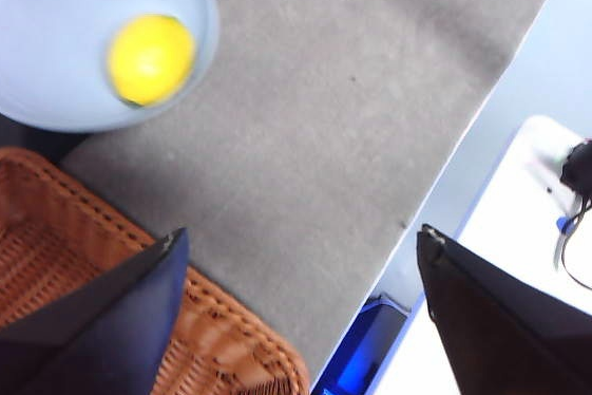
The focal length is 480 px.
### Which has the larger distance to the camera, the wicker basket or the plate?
The plate.

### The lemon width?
~8.4 cm.

